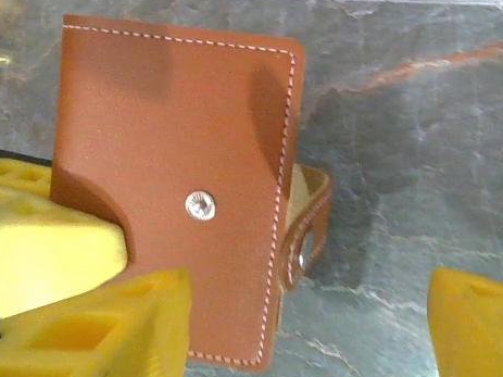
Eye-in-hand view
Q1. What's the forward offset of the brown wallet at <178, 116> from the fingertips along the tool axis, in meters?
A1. 0.046 m

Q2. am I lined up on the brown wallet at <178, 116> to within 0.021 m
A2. No

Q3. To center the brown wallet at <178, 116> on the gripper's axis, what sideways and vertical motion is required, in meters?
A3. Left 0.039 m / up 0.021 m

